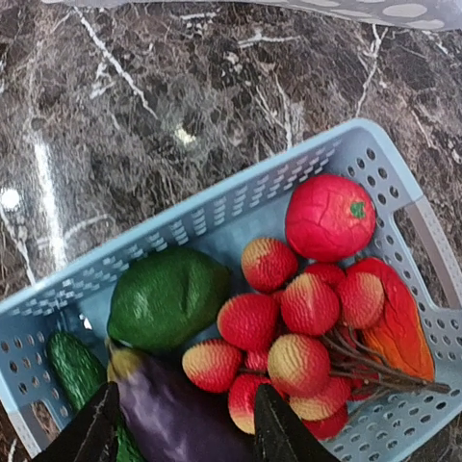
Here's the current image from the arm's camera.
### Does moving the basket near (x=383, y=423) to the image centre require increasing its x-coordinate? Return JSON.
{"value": "no"}

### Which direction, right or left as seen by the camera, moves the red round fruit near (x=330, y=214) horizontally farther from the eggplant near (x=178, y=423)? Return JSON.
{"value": "right"}

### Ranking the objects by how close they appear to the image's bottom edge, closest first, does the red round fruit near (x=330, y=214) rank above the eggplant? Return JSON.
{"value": "no"}

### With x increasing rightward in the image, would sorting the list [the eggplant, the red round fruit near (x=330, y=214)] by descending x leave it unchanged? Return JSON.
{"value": "no"}

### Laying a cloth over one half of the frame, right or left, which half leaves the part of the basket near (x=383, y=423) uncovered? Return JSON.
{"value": "left"}

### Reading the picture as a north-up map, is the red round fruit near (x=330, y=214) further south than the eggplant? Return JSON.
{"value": "no"}

